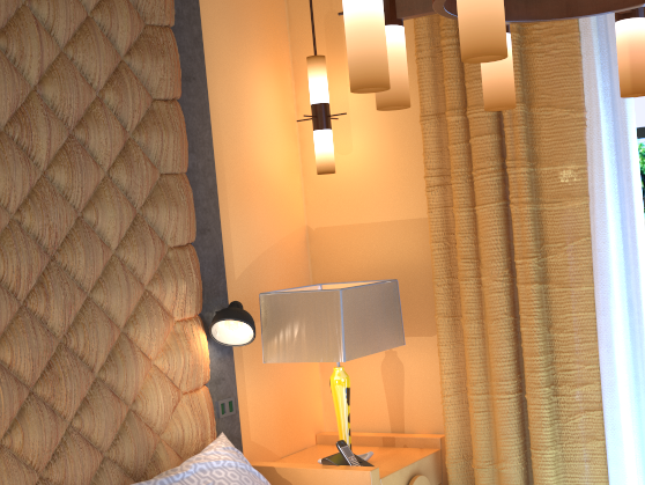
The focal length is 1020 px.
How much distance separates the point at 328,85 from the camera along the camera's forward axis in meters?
4.95

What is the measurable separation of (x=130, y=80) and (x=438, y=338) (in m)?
1.67

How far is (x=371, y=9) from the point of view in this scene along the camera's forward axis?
85.9 inches

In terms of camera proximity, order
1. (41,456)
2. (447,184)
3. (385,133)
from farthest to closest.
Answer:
(385,133), (447,184), (41,456)

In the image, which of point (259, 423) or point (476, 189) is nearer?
point (476, 189)

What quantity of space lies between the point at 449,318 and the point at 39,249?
175cm

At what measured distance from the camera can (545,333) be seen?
4.21 m

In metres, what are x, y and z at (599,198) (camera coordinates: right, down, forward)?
(1.11, -0.18, 4.05)

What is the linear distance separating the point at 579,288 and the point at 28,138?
85.8 inches

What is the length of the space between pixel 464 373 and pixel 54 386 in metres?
1.76

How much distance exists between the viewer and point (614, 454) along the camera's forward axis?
4063 millimetres

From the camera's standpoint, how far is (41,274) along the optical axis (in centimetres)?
364

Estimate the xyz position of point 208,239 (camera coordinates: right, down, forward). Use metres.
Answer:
(-0.47, -0.01, 4.38)

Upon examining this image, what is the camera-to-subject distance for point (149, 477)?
395 centimetres

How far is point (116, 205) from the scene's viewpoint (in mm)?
3901

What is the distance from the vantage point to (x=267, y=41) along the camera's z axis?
4916 millimetres

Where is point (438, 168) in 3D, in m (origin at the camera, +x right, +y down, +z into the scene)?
(0.50, -0.32, 4.43)

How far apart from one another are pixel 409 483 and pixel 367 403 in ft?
2.18

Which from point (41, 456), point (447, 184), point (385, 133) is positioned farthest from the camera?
point (385, 133)

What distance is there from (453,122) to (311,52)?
0.97m

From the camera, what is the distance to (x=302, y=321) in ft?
14.0

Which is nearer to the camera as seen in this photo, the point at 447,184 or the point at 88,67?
the point at 88,67

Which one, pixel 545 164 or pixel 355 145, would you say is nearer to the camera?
pixel 545 164
